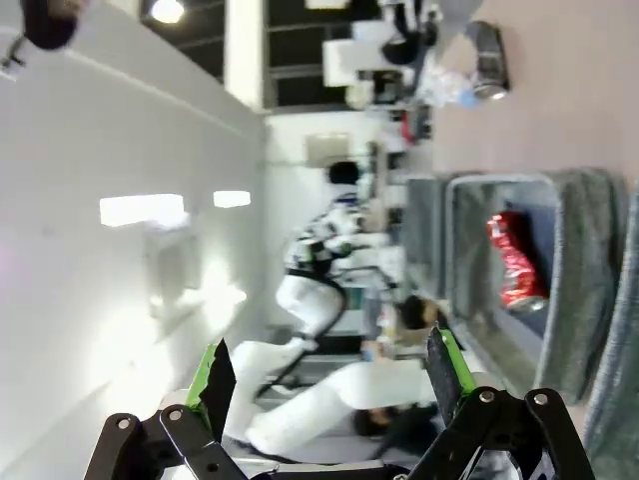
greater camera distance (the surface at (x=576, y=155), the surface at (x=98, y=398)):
surface at (x=98, y=398)
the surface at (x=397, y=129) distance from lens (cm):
463
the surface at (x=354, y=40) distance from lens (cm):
467
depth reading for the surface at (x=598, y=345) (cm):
24
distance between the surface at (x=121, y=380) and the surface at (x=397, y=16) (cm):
268
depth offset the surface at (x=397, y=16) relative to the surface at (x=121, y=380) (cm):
-76
